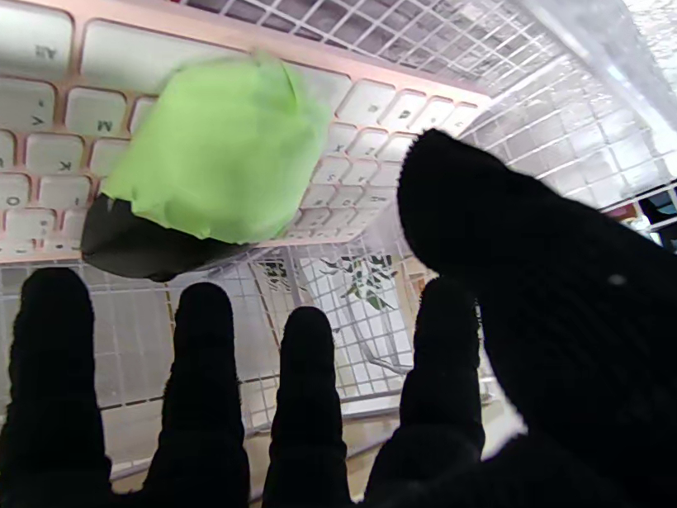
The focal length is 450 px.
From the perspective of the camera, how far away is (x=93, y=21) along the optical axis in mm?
108

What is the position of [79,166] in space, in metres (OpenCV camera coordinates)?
(-0.087, -0.030, 0.147)

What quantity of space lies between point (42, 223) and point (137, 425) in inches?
10.53

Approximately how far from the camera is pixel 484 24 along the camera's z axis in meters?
0.210

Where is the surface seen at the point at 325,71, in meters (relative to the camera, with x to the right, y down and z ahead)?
(-0.005, -0.065, 0.160)

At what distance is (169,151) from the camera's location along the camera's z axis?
0.442 ft

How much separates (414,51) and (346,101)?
6.0 centimetres

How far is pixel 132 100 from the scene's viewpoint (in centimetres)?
13.3

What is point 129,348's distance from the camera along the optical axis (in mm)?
392

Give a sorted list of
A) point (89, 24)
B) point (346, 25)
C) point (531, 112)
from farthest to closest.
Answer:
point (531, 112)
point (346, 25)
point (89, 24)

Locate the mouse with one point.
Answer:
[144, 247]

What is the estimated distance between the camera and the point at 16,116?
122 millimetres

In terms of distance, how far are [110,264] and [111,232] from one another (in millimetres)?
22

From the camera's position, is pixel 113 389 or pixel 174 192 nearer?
pixel 174 192

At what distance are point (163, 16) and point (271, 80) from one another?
1.36 inches

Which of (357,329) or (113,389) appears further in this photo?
(357,329)

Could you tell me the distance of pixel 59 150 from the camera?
0.454 ft

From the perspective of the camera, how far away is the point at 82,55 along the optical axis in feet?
0.376
